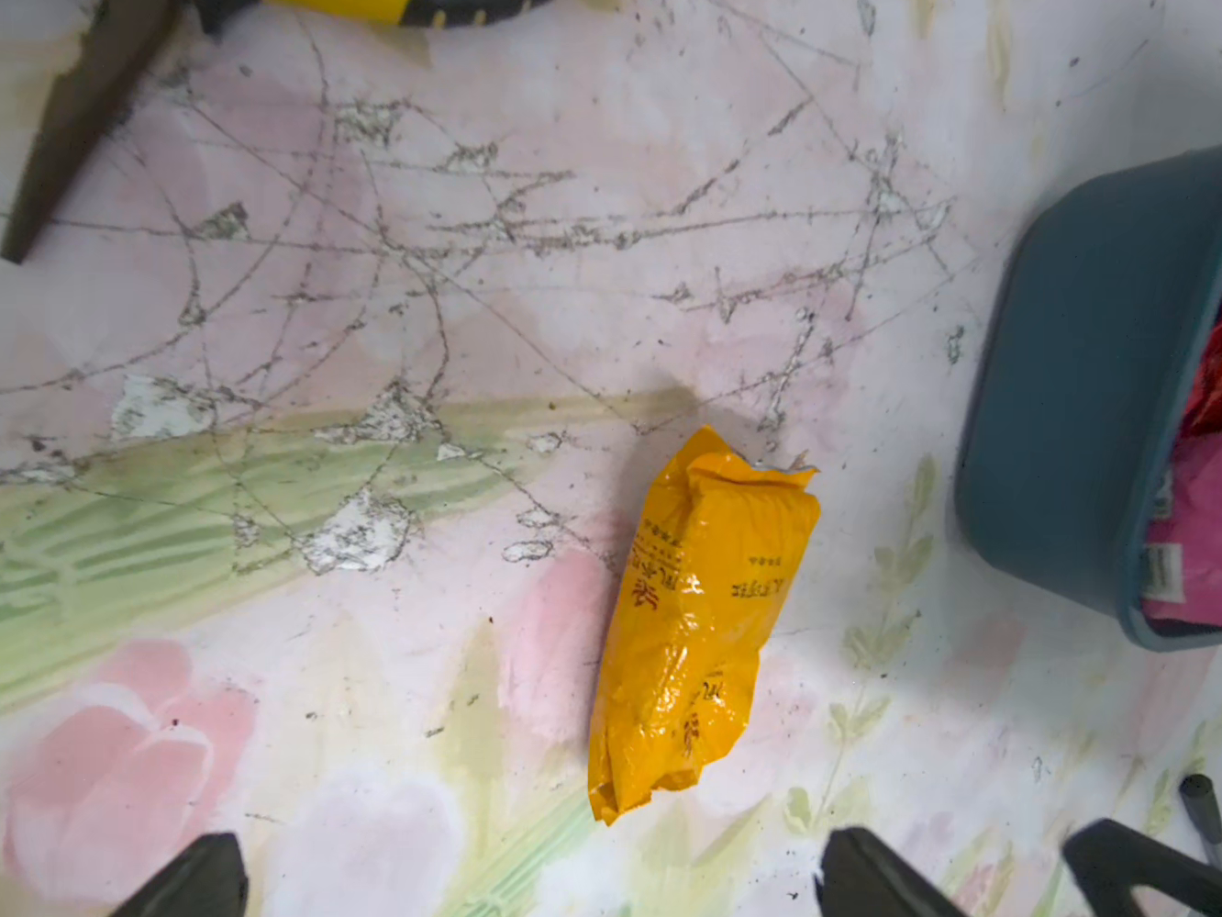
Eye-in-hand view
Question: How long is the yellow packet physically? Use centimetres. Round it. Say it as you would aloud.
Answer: Ten centimetres

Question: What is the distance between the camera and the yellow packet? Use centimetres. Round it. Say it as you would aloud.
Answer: Seventeen centimetres

